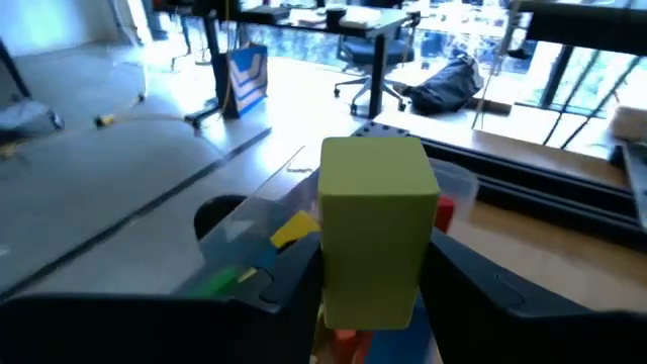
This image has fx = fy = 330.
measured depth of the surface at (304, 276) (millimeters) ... 69
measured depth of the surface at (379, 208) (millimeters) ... 80
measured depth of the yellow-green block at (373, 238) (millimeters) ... 85
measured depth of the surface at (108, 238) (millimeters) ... 1478
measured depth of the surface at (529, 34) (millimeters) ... 623
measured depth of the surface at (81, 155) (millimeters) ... 2063
